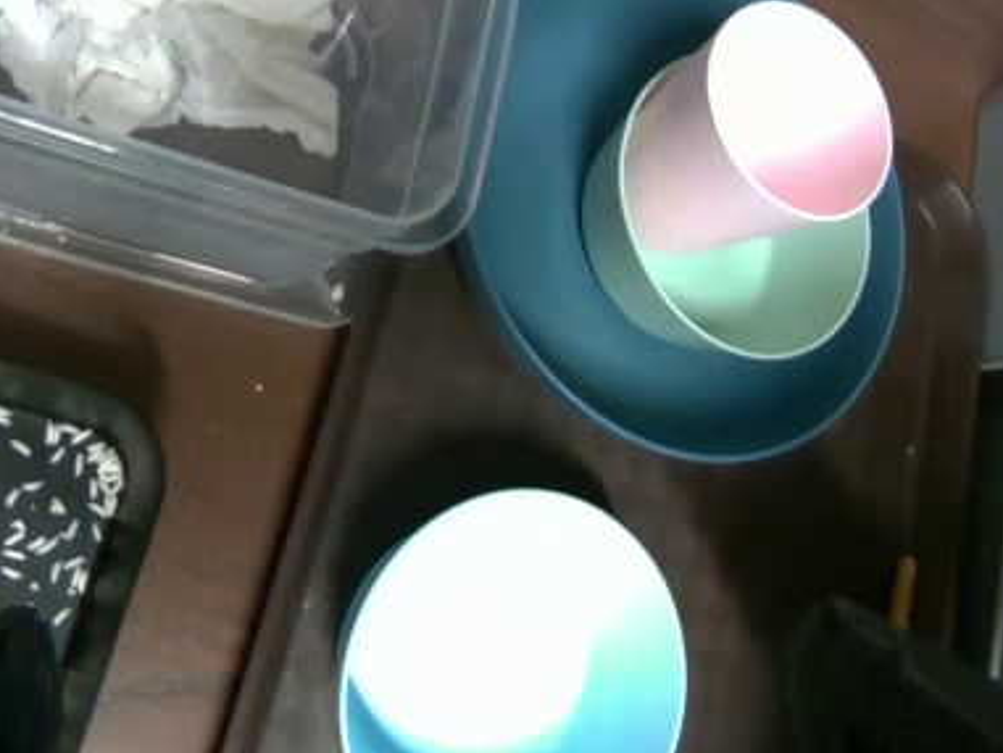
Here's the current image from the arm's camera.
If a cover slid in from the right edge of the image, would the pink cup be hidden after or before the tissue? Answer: before
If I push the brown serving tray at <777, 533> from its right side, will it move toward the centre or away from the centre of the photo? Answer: toward the centre
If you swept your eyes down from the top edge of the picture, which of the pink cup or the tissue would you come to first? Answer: the tissue
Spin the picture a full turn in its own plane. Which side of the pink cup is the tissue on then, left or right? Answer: left
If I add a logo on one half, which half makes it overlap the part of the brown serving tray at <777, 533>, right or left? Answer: right
